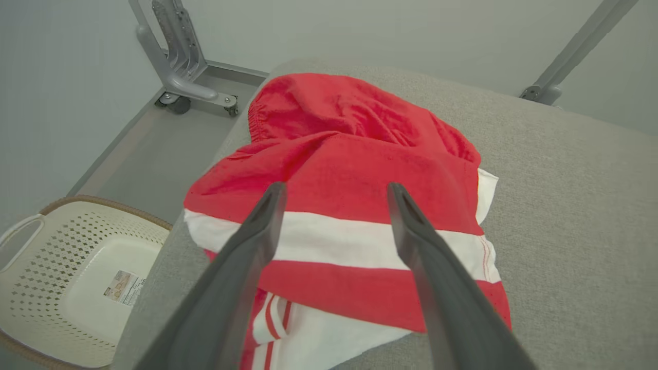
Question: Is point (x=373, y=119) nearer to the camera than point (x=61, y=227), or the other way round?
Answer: point (x=373, y=119)

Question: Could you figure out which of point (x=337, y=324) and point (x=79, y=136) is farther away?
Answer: point (x=79, y=136)

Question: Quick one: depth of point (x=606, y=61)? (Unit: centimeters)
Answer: 54.9

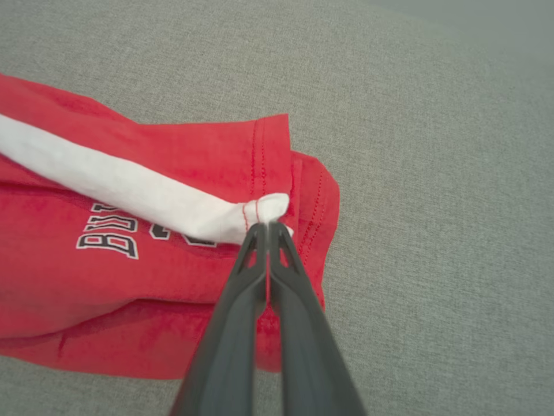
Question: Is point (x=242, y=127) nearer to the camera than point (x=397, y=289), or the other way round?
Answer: point (x=242, y=127)

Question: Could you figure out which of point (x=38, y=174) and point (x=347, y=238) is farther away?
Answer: point (x=347, y=238)

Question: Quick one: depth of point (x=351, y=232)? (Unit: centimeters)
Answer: 18.6

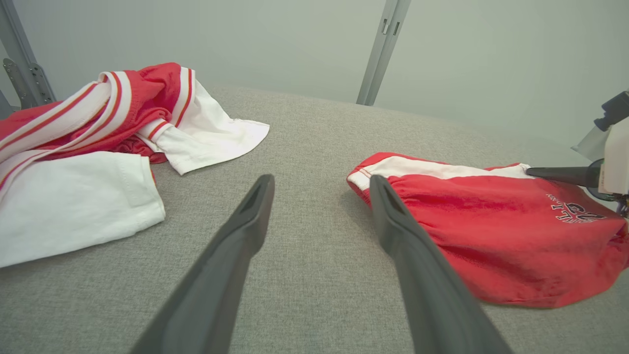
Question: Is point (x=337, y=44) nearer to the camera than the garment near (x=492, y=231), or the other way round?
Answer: garment near (x=492, y=231)

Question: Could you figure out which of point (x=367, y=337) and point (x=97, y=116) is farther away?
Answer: point (x=97, y=116)

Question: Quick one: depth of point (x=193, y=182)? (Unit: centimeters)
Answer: 24.0

